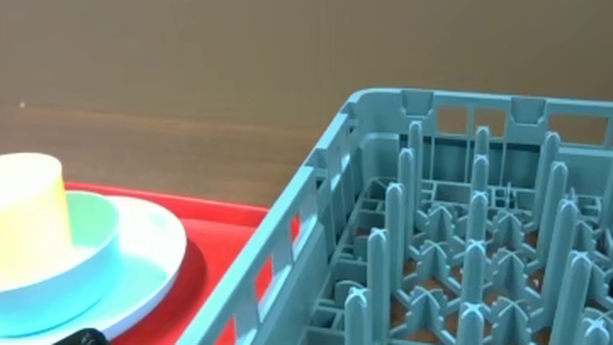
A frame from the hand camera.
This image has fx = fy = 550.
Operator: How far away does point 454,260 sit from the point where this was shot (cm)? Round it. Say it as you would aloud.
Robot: thirty-eight centimetres
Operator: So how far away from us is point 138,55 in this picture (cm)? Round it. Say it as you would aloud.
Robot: seventy centimetres
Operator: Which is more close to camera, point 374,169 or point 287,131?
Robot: point 374,169
